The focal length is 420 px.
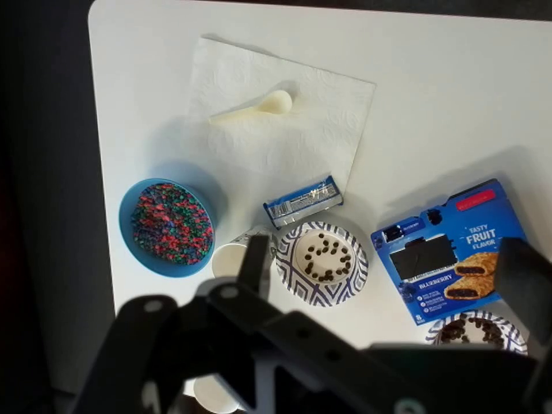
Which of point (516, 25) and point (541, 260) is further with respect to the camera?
point (516, 25)

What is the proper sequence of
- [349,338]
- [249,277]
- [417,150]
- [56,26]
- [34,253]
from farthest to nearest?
1. [34,253]
2. [56,26]
3. [349,338]
4. [417,150]
5. [249,277]

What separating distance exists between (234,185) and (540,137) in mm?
459

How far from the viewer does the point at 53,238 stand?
1.608m

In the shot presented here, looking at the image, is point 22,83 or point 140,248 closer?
point 140,248

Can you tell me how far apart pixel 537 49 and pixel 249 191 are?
1.497 ft

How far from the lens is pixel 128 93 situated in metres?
0.730

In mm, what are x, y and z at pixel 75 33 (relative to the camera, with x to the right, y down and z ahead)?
(-619, -536, 1352)

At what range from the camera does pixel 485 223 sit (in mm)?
552

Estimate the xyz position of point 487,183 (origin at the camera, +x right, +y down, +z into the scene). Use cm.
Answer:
(28.5, -3.2, 55.1)

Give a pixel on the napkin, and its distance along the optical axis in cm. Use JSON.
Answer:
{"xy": [334, 135], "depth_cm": 63.5}

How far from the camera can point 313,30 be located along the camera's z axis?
59.9 centimetres

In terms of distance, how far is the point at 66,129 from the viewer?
1.450 metres

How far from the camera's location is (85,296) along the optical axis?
1665 millimetres

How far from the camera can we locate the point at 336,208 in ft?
2.193

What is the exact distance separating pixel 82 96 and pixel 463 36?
4.033 feet

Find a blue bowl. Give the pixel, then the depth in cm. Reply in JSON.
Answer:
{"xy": [130, 230], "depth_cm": 75.7}

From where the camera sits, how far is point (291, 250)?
68.8cm

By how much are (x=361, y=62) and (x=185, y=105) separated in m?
0.293
